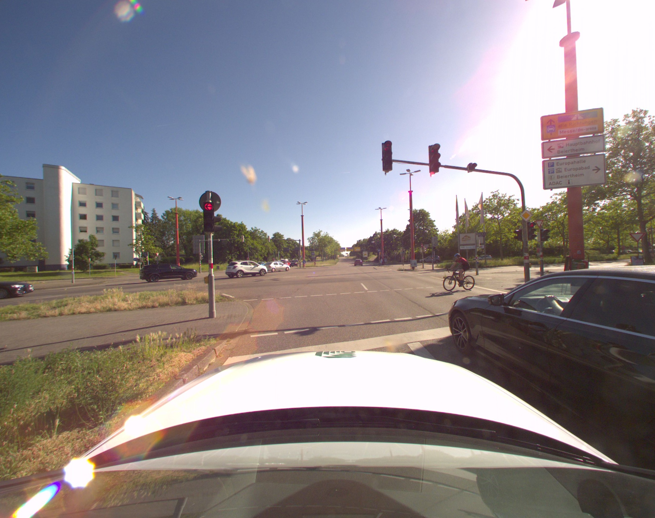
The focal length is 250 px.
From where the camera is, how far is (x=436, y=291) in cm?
1127

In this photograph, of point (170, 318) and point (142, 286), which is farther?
point (142, 286)

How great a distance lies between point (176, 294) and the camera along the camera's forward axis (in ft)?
30.9

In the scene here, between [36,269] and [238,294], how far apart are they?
187 feet

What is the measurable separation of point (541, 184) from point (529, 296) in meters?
9.79

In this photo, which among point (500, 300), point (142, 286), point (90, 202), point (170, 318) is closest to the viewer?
point (500, 300)

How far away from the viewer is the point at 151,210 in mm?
79862

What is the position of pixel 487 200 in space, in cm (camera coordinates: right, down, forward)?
(2345, -847, 3690)

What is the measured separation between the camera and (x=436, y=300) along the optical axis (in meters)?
8.95

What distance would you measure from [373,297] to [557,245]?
93611 millimetres

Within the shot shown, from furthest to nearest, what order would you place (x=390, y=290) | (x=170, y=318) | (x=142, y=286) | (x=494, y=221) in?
1. (x=494, y=221)
2. (x=142, y=286)
3. (x=390, y=290)
4. (x=170, y=318)

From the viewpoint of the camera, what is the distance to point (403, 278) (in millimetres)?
17994

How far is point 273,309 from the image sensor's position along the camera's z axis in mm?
7789

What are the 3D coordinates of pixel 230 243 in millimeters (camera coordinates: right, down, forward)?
(-26100, -3646, 62674)

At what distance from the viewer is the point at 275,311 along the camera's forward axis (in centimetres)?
765

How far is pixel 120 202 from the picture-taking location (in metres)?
56.1

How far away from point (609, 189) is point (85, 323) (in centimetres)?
3674

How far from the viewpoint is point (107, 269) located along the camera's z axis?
50.8m

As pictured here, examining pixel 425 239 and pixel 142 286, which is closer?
pixel 142 286

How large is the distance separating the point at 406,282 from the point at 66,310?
1520 cm

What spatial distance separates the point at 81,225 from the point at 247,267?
54.3 m

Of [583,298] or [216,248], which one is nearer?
[583,298]

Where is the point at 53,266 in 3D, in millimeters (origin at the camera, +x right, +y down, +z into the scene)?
(-53925, 1789, 47528)
